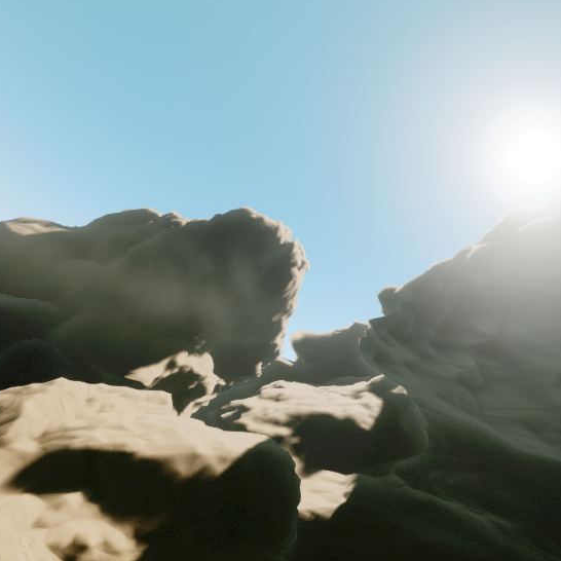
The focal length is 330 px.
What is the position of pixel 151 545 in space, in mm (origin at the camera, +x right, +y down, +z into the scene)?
(-2482, 5082, 6074)

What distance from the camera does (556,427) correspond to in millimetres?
11850

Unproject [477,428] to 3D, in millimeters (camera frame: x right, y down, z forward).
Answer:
(10018, 7620, 16829)

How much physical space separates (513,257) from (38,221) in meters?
52.5

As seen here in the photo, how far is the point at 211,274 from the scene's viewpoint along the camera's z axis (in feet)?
114

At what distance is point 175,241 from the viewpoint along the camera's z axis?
36.0 m

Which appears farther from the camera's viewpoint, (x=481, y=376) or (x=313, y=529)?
(x=313, y=529)

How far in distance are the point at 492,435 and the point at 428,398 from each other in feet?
10.8

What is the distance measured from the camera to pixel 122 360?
25.8 m

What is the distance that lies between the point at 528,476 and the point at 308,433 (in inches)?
701

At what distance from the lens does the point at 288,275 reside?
138 ft

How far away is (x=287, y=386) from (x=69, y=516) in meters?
36.4

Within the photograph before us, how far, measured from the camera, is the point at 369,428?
28.4 metres

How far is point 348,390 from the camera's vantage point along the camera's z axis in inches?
1511

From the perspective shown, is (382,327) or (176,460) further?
(382,327)

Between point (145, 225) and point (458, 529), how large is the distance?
157ft

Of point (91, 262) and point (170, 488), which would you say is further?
point (91, 262)

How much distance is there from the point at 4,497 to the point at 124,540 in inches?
95.8

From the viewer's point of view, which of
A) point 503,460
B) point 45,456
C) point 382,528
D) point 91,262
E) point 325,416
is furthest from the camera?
point 91,262

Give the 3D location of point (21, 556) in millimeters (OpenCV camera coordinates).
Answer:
(-3952, 4202, 4758)

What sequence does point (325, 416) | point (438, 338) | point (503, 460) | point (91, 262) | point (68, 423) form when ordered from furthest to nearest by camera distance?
point (91, 262) → point (325, 416) → point (503, 460) → point (438, 338) → point (68, 423)

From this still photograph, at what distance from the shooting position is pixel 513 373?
32.5ft

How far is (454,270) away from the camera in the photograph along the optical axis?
9.46m
